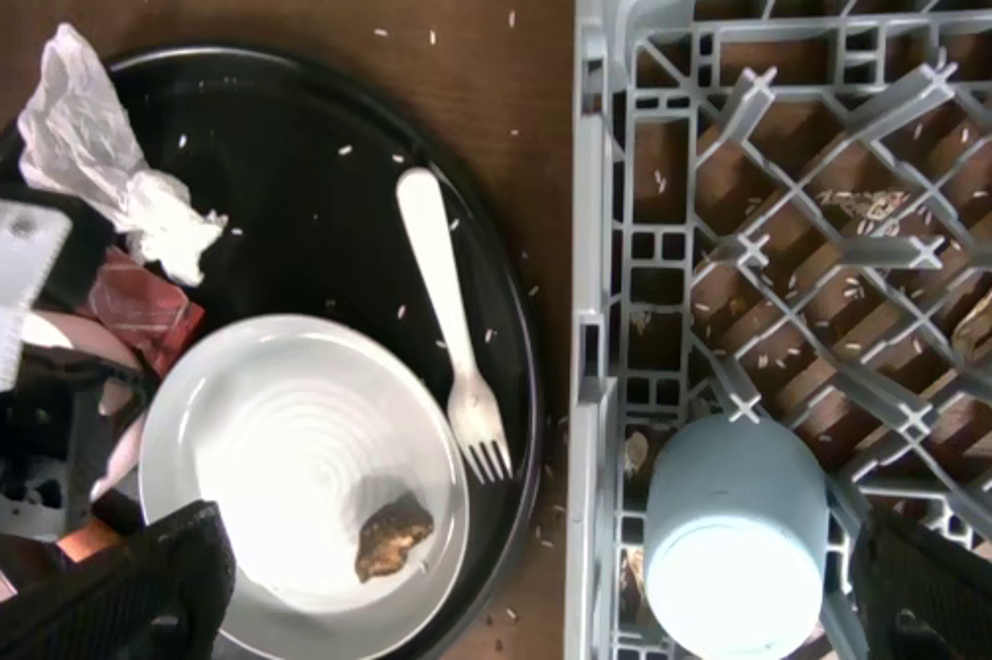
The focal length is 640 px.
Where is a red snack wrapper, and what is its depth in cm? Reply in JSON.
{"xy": [141, 306], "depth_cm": 34.9}
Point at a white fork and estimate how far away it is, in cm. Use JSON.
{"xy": [474, 416], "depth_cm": 31.2}
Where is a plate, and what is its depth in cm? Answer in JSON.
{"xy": [298, 430], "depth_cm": 34.4}
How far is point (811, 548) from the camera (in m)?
0.21
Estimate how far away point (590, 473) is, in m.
0.22
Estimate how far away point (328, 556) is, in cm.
34.8
